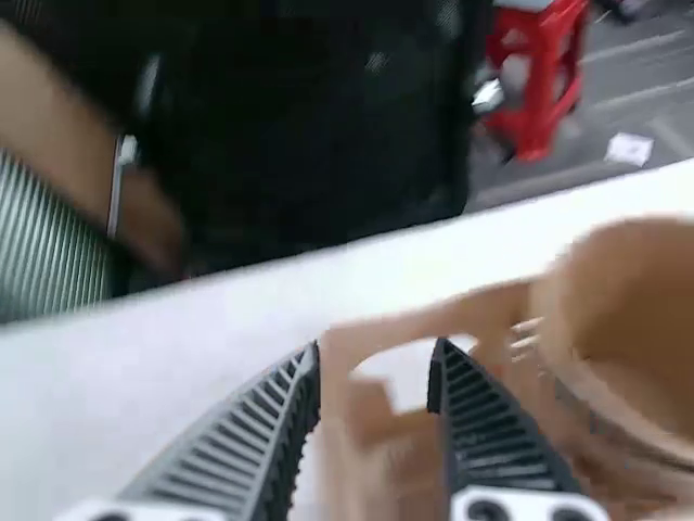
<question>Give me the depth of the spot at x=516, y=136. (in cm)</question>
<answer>134.8 cm, roughly.</answer>
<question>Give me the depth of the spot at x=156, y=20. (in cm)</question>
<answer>40.8 cm, roughly.</answer>
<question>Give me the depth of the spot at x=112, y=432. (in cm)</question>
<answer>32.0 cm, roughly.</answer>
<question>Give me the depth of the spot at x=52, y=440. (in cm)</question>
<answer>32.2 cm, roughly.</answer>
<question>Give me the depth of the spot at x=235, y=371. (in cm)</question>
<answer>33.5 cm, roughly.</answer>
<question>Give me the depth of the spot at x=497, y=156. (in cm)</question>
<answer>141.3 cm, roughly.</answer>
